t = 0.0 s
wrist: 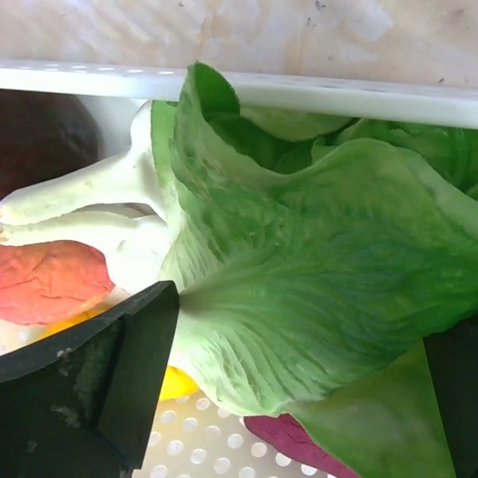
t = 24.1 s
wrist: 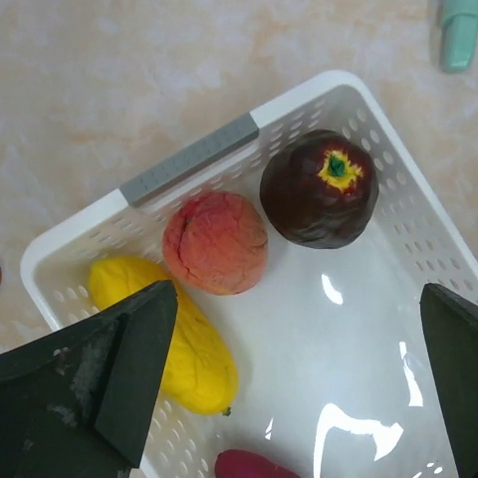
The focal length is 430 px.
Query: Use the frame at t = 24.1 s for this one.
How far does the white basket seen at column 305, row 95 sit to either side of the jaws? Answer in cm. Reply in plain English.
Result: The horizontal offset in the image from the tool tip to the white basket seen at column 305, row 95 is 0.5cm to the right.
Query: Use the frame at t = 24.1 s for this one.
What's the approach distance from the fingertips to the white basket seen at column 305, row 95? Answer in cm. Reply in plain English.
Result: The approach-axis offset between the TCP and the white basket seen at column 305, row 95 is 13.2cm.
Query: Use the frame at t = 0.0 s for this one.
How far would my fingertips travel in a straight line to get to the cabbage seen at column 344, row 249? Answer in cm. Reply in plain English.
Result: From the fingertips, the distance to the cabbage seen at column 344, row 249 comes to 5.5cm.
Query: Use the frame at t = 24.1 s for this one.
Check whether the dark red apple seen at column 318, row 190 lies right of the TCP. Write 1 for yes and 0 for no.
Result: 1
